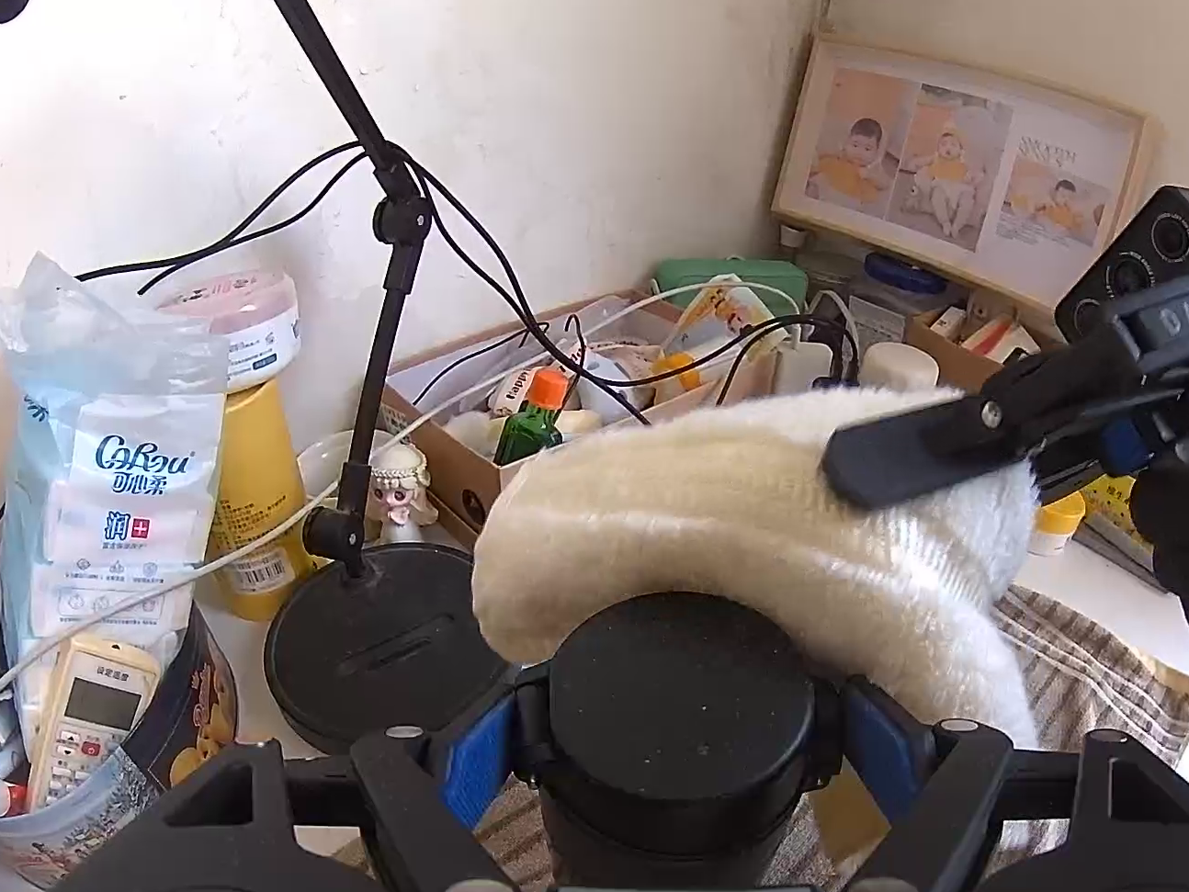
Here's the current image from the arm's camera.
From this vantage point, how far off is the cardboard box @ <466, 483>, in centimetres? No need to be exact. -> Approx. 42cm
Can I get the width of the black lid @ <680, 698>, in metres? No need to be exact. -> Approx. 0.05m
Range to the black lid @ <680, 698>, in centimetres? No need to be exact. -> Approx. 12cm
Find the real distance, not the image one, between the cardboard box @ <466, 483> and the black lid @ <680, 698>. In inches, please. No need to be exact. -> Approx. 13in
